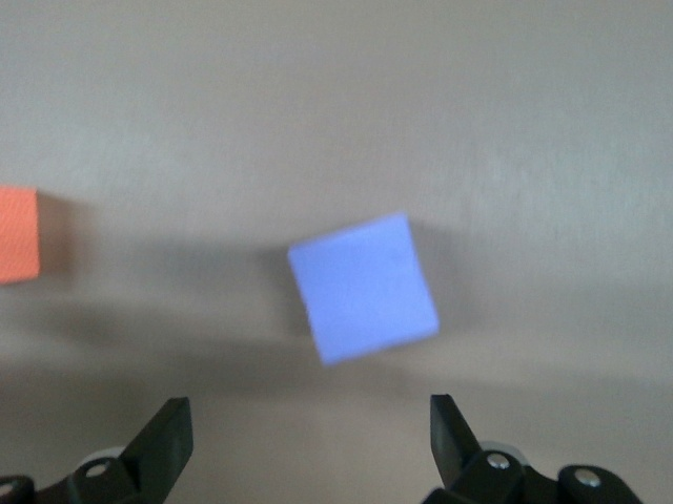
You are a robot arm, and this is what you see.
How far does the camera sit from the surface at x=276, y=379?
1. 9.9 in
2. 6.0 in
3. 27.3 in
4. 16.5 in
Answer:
1
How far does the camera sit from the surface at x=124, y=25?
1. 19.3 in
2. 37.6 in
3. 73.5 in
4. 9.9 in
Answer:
4
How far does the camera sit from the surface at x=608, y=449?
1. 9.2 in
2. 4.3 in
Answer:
1
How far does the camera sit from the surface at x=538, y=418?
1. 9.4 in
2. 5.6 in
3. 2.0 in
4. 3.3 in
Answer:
1
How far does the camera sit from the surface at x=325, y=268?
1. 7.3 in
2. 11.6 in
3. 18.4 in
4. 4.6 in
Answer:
1
